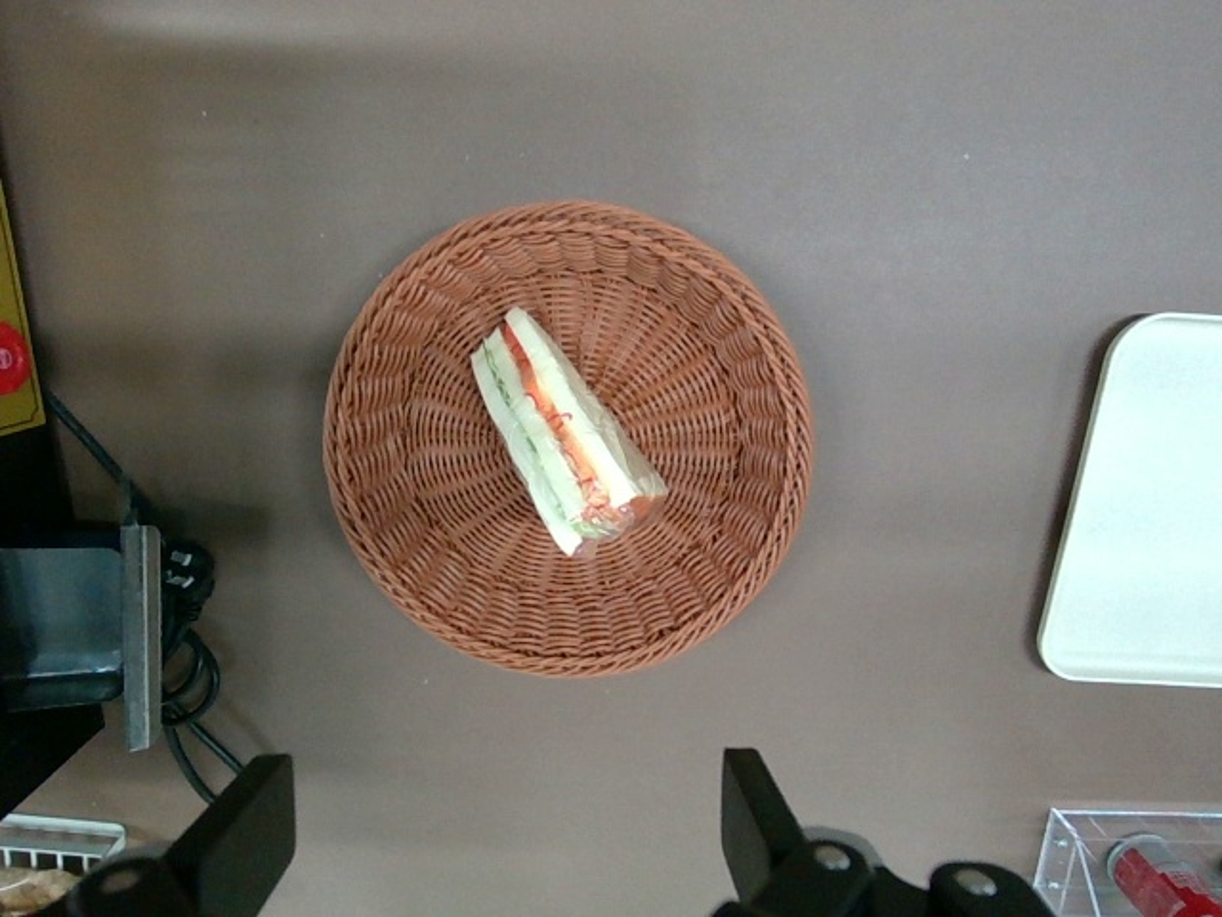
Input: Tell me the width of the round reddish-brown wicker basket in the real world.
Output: ~290 millimeters
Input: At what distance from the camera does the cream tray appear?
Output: ~511 millimeters
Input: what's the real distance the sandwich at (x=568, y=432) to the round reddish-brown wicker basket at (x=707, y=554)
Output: ~154 millimeters
